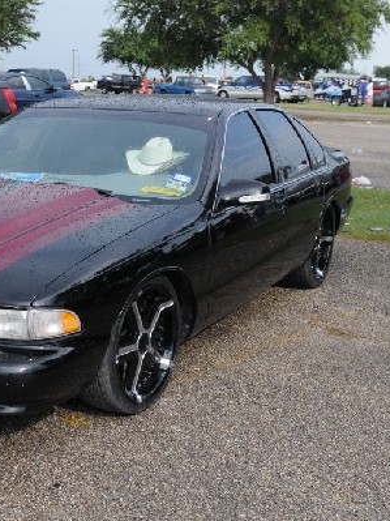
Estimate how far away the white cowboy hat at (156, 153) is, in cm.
461.7
